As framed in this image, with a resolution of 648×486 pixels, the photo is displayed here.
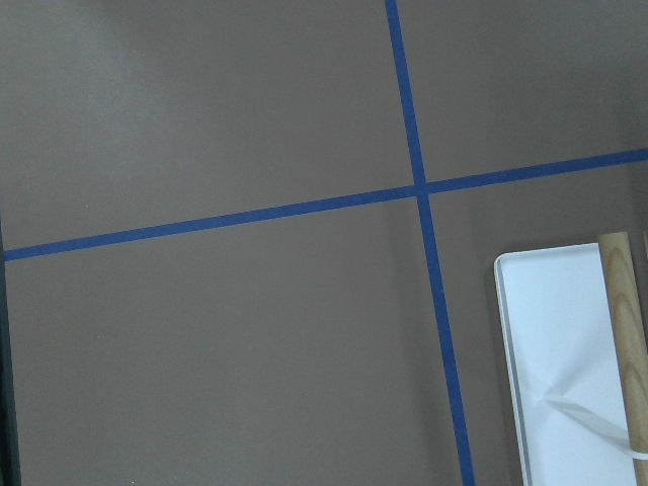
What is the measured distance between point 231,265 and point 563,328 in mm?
286

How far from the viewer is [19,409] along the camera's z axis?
17.16 inches

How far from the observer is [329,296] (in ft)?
1.347

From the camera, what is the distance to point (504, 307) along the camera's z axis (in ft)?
1.273

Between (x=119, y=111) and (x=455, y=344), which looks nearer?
(x=455, y=344)

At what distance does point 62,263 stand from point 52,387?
11.4cm

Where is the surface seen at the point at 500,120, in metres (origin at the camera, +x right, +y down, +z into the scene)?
(0.152, -0.108, 0.406)

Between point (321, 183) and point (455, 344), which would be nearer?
point (455, 344)

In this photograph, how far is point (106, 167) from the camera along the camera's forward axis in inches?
17.55

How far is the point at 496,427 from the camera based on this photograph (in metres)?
0.385

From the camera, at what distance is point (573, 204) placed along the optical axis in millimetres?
393

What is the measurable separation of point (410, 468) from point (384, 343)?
0.340 feet

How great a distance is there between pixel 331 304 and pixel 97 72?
0.318m

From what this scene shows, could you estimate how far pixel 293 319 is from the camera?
41.3 cm

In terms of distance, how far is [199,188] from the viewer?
433 mm

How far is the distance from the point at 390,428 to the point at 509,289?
154 millimetres

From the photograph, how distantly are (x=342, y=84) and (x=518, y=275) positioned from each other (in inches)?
8.91

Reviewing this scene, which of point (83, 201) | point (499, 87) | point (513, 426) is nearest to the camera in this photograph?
point (513, 426)

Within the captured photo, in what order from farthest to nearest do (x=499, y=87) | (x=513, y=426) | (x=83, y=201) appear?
(x=83, y=201) → (x=499, y=87) → (x=513, y=426)

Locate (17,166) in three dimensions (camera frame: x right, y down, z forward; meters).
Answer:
(-0.299, -0.077, 0.458)

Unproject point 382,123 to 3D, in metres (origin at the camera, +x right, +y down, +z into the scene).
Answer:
(0.051, -0.109, 0.418)

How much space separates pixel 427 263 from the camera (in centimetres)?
40.3

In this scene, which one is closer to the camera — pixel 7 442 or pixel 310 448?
pixel 310 448
